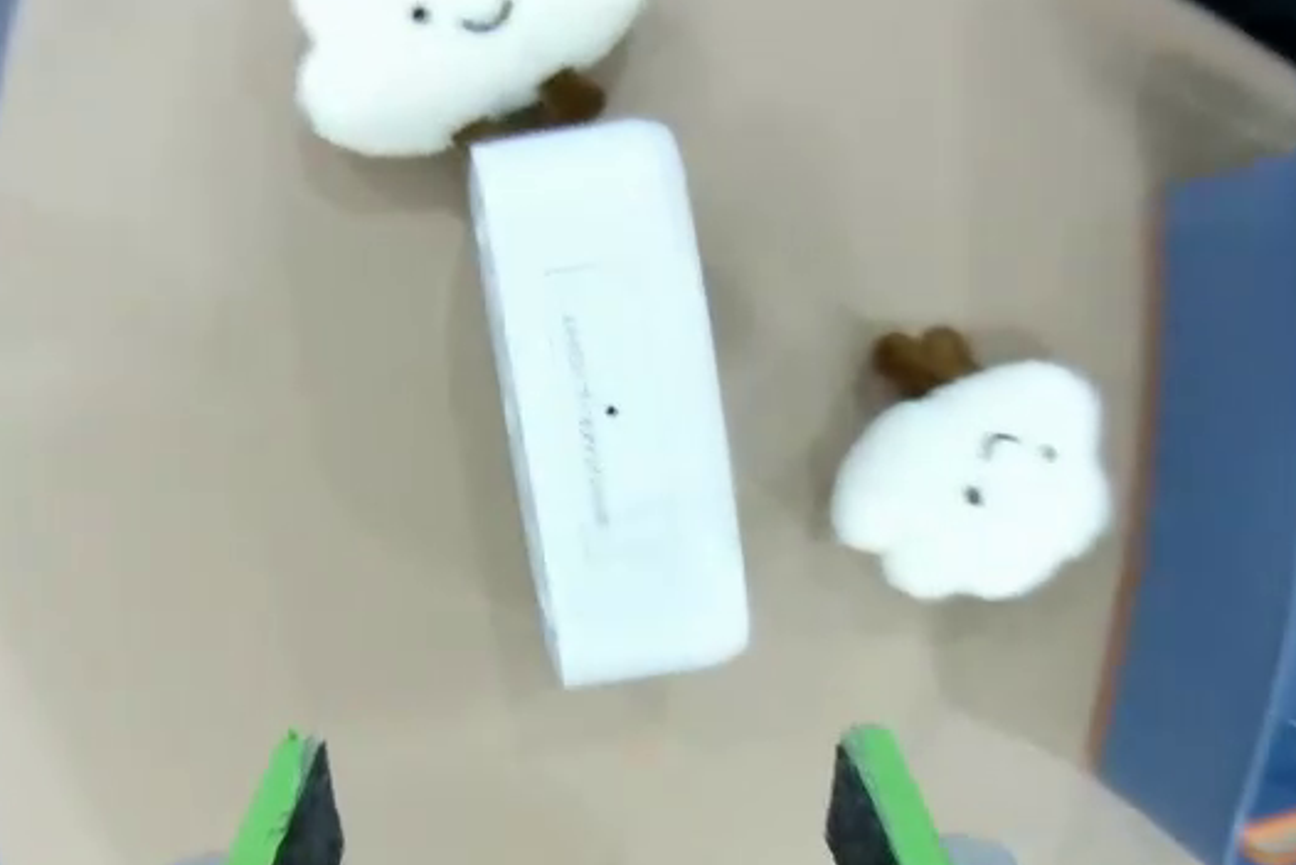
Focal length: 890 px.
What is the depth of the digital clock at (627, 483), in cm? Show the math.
Actual span ≈ 12.9 cm
Endpoints: (567, 132), (660, 674)
Span in the image = √((660 − 567)² + (674 − 132)²) = 550 px
Depth = focal length × actual span / span in the image = 890 × 12.9 / 550 = 20.9 cm
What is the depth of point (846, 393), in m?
0.278
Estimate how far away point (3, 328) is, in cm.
24.0
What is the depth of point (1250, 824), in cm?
27.4
